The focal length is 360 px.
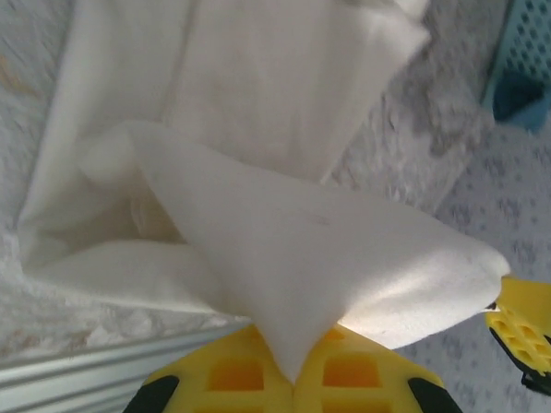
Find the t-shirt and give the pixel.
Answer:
(290, 248)

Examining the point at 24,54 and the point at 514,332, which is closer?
the point at 24,54

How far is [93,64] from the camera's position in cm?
16.8

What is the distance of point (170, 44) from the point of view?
18.6 centimetres

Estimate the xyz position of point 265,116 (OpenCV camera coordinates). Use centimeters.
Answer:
(-0.7, -6.4, 25.8)

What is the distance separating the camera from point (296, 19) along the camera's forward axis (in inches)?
9.06

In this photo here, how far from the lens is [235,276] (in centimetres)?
9.1

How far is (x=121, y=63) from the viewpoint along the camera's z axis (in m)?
0.17

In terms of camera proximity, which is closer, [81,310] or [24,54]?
[24,54]

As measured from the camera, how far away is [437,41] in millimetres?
362

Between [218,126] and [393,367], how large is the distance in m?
0.20

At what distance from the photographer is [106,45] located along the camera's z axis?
0.17 m

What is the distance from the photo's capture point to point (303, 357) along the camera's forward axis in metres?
0.07

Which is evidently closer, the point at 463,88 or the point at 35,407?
the point at 35,407

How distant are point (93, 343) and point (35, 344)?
0.04 m

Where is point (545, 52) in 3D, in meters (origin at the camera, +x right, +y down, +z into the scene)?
(0.330, -0.188, 0.425)

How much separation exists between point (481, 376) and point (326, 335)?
733mm

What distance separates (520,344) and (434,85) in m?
0.29
